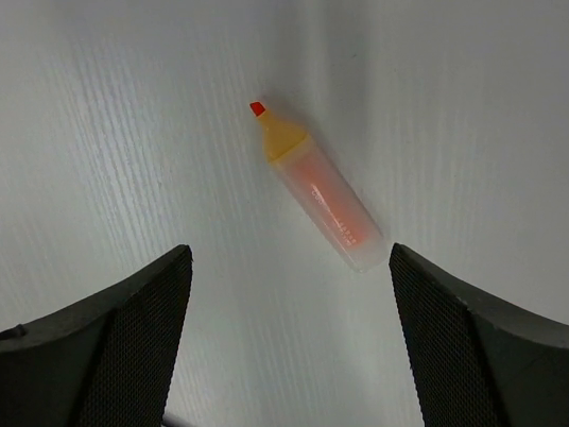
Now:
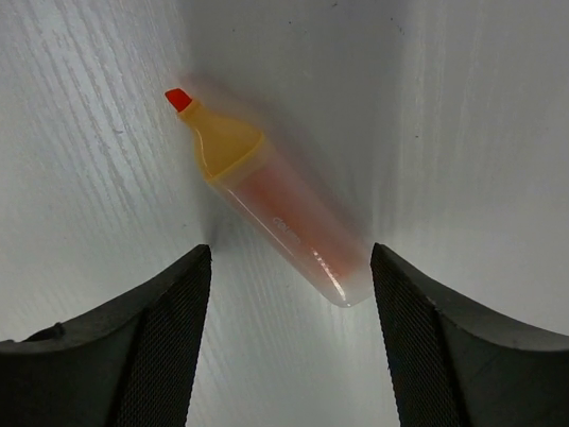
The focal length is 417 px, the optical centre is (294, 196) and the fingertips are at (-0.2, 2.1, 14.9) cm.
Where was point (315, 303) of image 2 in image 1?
[337, 270]
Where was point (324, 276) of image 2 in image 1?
[345, 242]
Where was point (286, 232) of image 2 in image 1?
[320, 203]
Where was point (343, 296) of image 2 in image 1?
[359, 261]
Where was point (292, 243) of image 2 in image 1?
[324, 212]
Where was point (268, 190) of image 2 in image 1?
[309, 171]
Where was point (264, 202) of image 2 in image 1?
[306, 179]
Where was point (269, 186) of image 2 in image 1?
[310, 168]
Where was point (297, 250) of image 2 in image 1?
[327, 218]
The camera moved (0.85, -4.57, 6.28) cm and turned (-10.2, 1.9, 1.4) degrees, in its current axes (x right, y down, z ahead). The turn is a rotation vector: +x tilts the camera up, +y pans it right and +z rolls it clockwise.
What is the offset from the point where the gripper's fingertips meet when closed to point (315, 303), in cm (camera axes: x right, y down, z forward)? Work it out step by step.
Same point in image 1: (337, 270)
Lens distortion: small
With the camera's turn undone = (337, 270) rotated by (10.2, -1.9, -1.4) degrees = (323, 194)
Parallax in y = 194 − 303 = -109 px
Pixels from centre = 194 − 196 = -2 px
Depth = (focal length × move down − pixels from centre × move ahead) / parallax = (417 × (-4.57) − (-2) × 6.28) / (-109) = (-1905.69 − (-12.56)) / (-109) = -1893.13 / (-109) = 17.4 cm
Right of the camera = (x − centre x) × depth / focal length = (315 − 294) × 17.4 / 417 = 0.9 cm
Down from the camera = (y − centre y) × depth / focal length = (303 − 196) × 17.4 / 417 = 4.5 cm
Offset = (right, down, depth) − fingertips = (0.9, 4.5, 17.4) − (-0.2, 2.1, 14.9) = (1.1, 2.4, 2.5) cm
Between the fingers? no
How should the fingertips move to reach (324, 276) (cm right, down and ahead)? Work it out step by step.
Same point in image 1: (345, 242)
Lens distortion: small
With the camera's turn undone = (345, 242) rotated by (10.2, -1.9, -1.4) degrees = (331, 166)
Parallax in y = 166 − 276 = -110 px
Pixels from centre = 166 − 196 = -30 px
Depth = (focal length × move down − pixels from centre × move ahead) / parallax = (417 × (-4.57) − (-30) × 6.28) / (-110) = (-1905.69 − (-188.4)) / (-110) = -1717.29 / (-110) = 15.6 cm
Right of the camera = (x − centre x) × depth / focal length = (324 − 294) × 15.6 / 417 = 1.1 cm
Down from the camera = (y − centre y) × depth / focal length = (276 − 196) × 15.6 / 417 = 3.0 cm
Offset = (right, down, depth) − fingertips = (1.1, 3.0, 15.6) − (-0.2, 2.1, 14.9) = (1.3, 0.9, 0.7) cm
Between the fingers? maybe
